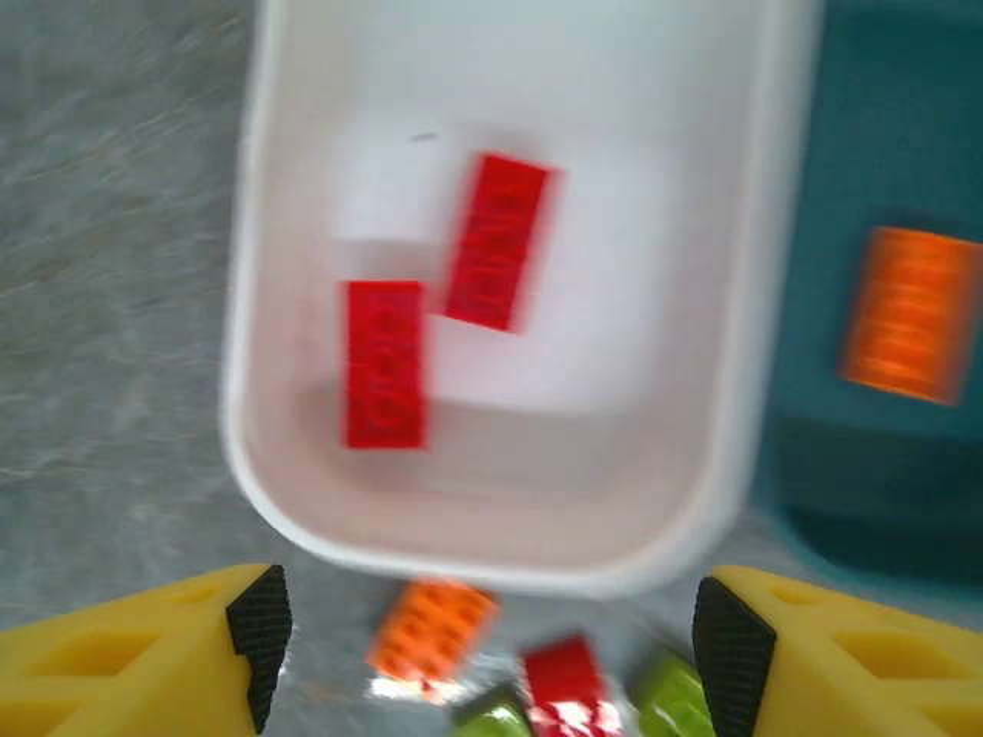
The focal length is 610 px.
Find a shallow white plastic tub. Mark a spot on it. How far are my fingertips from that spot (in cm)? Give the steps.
Where the fingertips would meet: at (491, 593), depth: about 9.4 cm
Shallow white plastic tub: at (243, 399), depth: about 18.9 cm
Ahead = object depth - fingertip depth = 18.9 - 9.4 = 9.5 cm
Right of the fingertips: about -7.7 cm
Down from the fingertips: about -2.5 cm
Distance = sqrt(ahead^2 + right^2 + down^2) = sqrt(9.5^2 + (-7.7)^2 + (-2.5)^2) = 12.5 cm
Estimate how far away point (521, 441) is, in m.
0.251
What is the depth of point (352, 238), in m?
0.247
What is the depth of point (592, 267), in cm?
24.9
